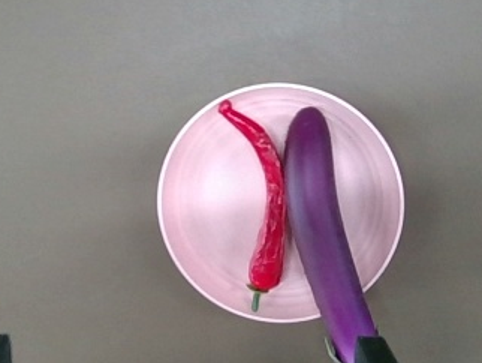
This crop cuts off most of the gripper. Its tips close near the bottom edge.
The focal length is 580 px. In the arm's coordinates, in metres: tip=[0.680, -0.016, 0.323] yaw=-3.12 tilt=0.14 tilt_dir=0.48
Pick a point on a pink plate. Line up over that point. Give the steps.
Pink plate: pixel (213, 200)
Spot straight below the gripper: (257, 148)
Error right in the image ≈ -0.037 m
Error up in the image ≈ -0.045 m
Image right, in the arm's axes = (cos(yaw), sin(yaw)) = (cos(-3.12), sin(-3.12)) = (-1.000, -0.022)
Image up, in the arm's axes = (-sin(yaw), cos(yaw)) = (0.022, -1.000)
Move = error right · image right + error up · image up = -0.037 · (-1.000, -0.022) + (-0.045) · (0.022, -1.000) = (0.036, 0.046) m
New position = tip + move = (0.680, -0.016) + (0.036, 0.046) = (0.716, 0.030) m
Length of the move = √(0.036² + 0.046²) = 0.058 m
Lined up already (within 0.02 m)? 0.058 ≥ 0.02, so no
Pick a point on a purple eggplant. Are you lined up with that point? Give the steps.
Purple eggplant: pixel (325, 228)
Spot straight below the gripper: (257, 148)
Error right in the image ≈ 0.053 m
Error up in the image ≈ -0.052 m
Image right, in the arm's axes = (cos(yaw), sin(yaw)) = (cos(-3.12), sin(-3.12)) = (-1.000, -0.022)
Image up, in the arm's axes = (-sin(yaw), cos(yaw)) = (0.022, -1.000)
Move = error right · image right + error up · image up = 0.053 · (-1.000, -0.022) + (-0.052) · (0.022, -1.000) = (-0.054, 0.051) m
New position = tip + move = (0.680, -0.016) + (-0.054, 0.051) = (0.626, 0.035) m
Length of the move = √((-0.054)² + 0.051²) = 0.074 m
Lined up (within 0.02 m)? 0.074 ≥ 0.02, so no
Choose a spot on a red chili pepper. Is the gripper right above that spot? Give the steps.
Red chili pepper: pixel (274, 207)
Spot straight below the gripper: (257, 148)
Error right in the image ≈ 0.014 m
Error up in the image ≈ -0.047 m
Image right, in the arm's axes = (cos(yaw), sin(yaw)) = (cos(-3.12), sin(-3.12)) = (-1.000, -0.022)
Image up, in the arm's axes = (-sin(yaw), cos(yaw)) = (0.022, -1.000)
Move = error right · image right + error up · image up = 0.014 · (-1.000, -0.022) + (-0.047) · (0.022, -1.000) = (-0.015, 0.047) m
New position = tip + move = (0.680, -0.016) + (-0.015, 0.047) = (0.665, 0.031) m
Length of the move = √((-0.015)² + 0.047²) = 0.049 m
Lined up (within 0.02 m)? 0.049 ≥ 0.02, so no
